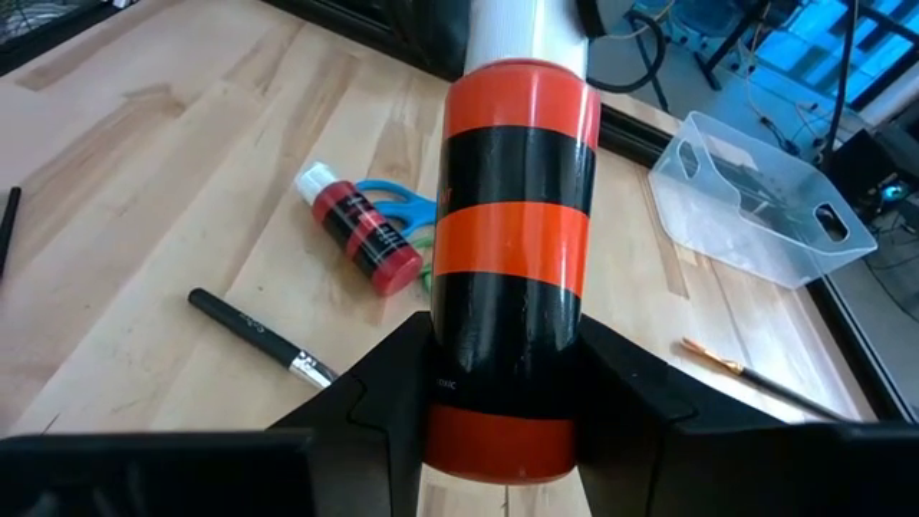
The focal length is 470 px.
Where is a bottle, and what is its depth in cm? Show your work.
Position in the image: (371, 241)
Endpoints: (302, 171), (407, 283)
Apparent span = √((407 - 302)² + (283 - 171)²) = 154 px
True span ≈ 10.1 cm
Depth = focal length · true span / apparent span = 470 · 10.1 / 154 = 30.8 cm
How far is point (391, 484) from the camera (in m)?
0.063
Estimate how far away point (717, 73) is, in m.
3.910
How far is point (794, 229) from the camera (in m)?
0.539
